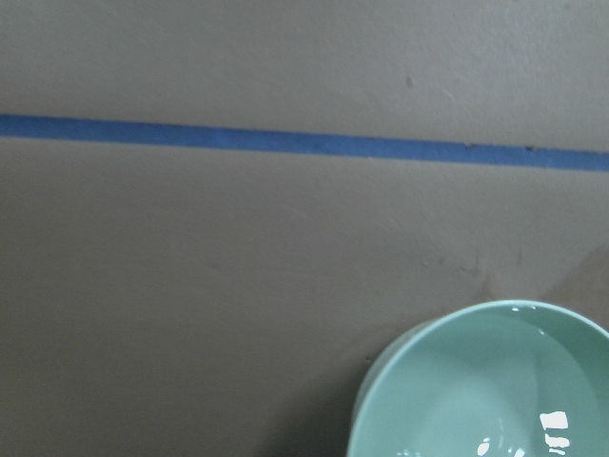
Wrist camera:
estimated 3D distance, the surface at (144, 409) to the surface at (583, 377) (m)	0.19
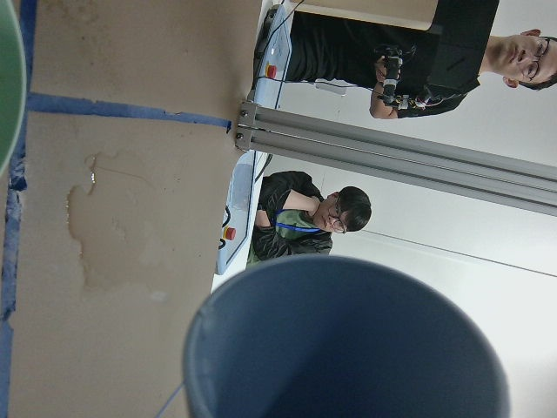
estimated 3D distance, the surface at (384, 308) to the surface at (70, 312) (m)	0.25
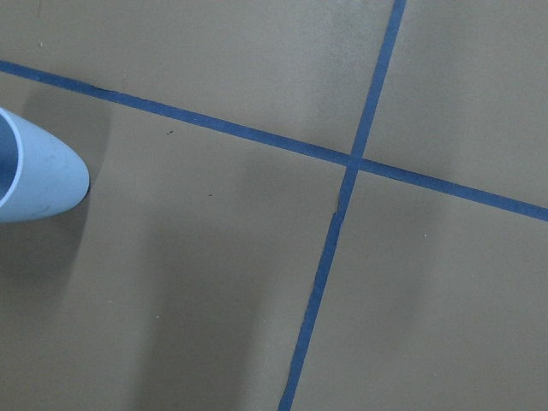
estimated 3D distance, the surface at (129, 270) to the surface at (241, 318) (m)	0.10
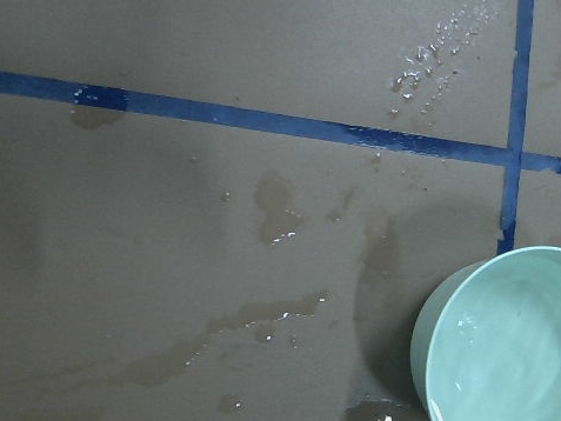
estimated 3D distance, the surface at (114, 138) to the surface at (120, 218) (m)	0.04
